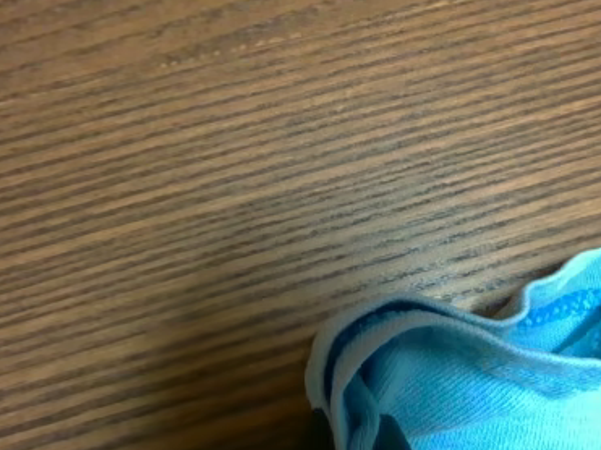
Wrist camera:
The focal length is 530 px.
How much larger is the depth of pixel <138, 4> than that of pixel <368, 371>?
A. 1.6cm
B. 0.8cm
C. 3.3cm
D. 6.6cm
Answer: C. 3.3cm
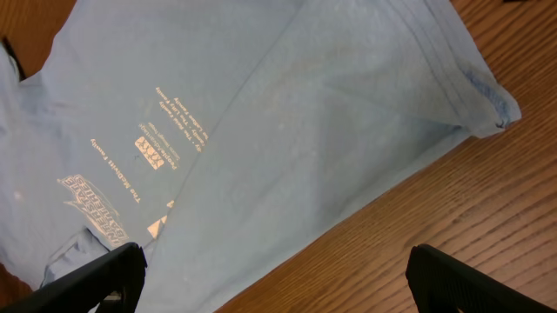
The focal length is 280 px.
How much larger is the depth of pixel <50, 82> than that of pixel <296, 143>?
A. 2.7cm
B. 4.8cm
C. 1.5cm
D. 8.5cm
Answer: D. 8.5cm
